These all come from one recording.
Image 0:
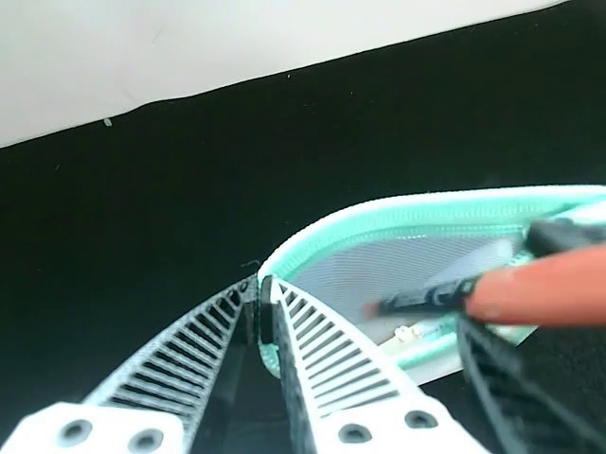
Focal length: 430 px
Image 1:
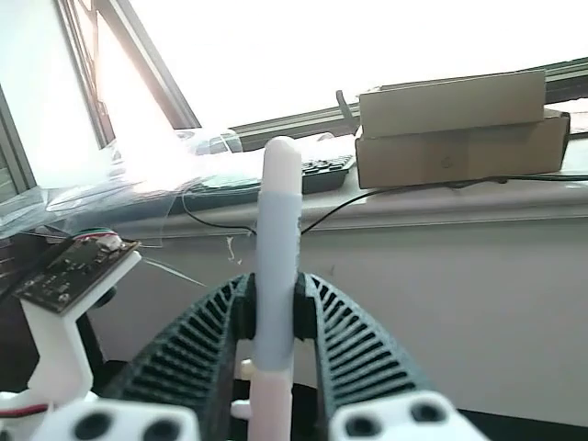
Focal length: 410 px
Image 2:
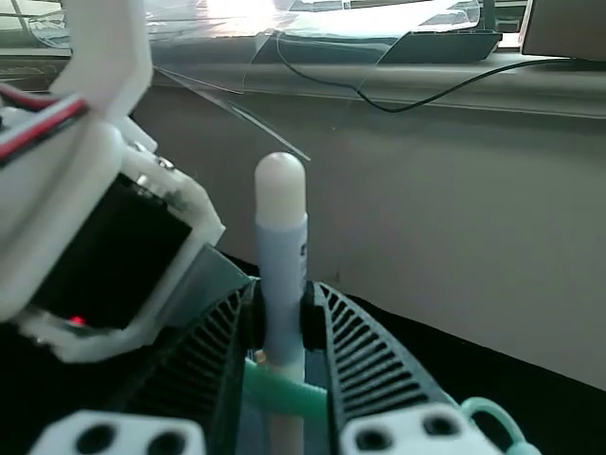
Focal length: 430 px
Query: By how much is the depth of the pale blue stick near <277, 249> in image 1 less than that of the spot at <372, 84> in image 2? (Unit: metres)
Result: 0.255
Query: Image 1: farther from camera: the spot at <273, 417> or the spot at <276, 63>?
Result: spot at <276, 63>
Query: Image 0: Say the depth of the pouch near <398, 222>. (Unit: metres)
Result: 0.154
